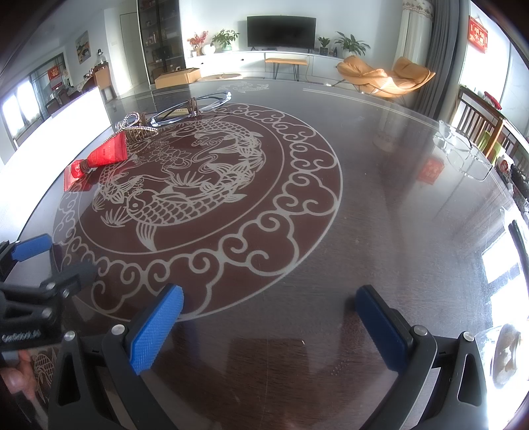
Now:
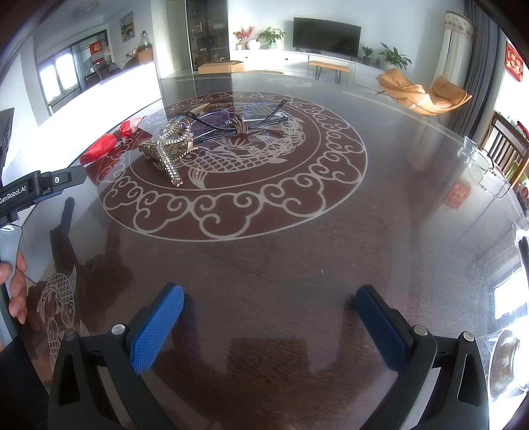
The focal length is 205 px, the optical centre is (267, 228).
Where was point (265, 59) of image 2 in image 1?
[221, 62]
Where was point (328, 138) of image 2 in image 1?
[292, 154]
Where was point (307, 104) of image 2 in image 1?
[265, 111]
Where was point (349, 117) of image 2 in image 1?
[314, 121]
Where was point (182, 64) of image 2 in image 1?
[139, 78]
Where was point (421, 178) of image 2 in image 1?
[405, 185]
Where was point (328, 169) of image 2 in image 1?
[297, 199]
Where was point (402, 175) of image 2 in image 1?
[384, 187]
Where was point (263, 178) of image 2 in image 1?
[219, 227]
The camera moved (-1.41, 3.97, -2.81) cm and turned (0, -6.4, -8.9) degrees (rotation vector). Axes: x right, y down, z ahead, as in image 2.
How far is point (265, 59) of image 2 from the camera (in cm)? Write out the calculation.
Match in image 1: (221, 62)
Lens distortion: too large to triangulate
Estimated depth ≈ 205.6 cm
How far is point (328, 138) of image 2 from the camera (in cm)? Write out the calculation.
Match in image 1: (292, 154)
Lens distortion: too large to triangulate
Estimated depth ≈ 22.7 cm
